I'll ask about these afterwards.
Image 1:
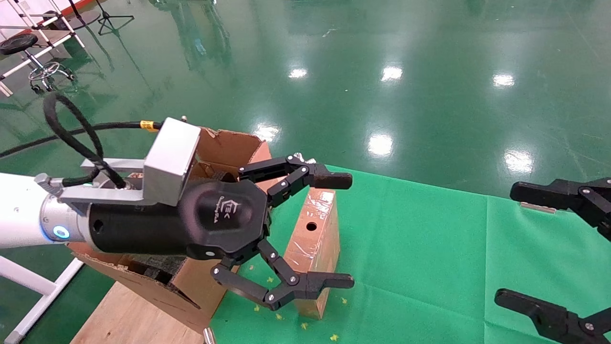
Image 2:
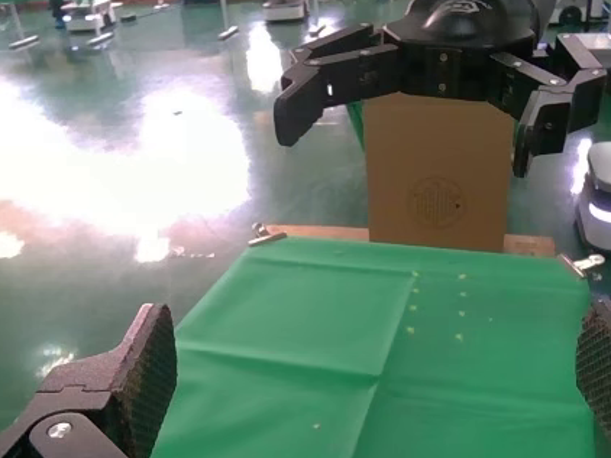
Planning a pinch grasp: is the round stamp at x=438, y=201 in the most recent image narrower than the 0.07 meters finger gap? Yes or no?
no
